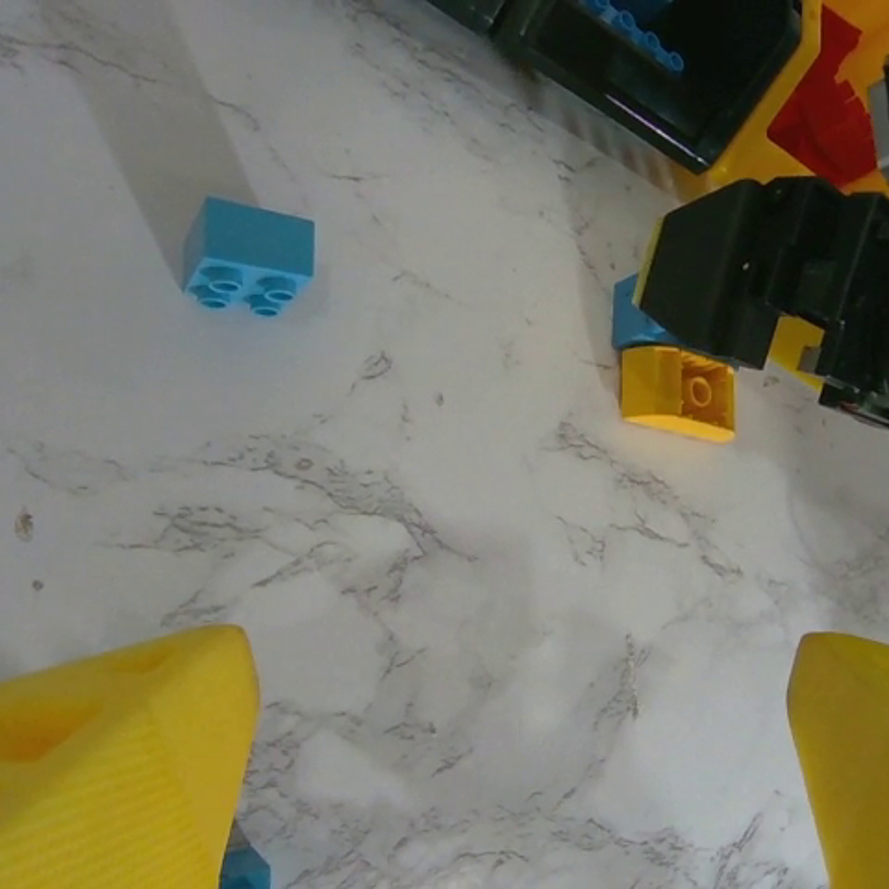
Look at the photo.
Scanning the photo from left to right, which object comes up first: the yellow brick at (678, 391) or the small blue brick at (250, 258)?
The small blue brick.
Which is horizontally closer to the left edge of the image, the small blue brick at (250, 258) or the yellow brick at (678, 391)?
The small blue brick.
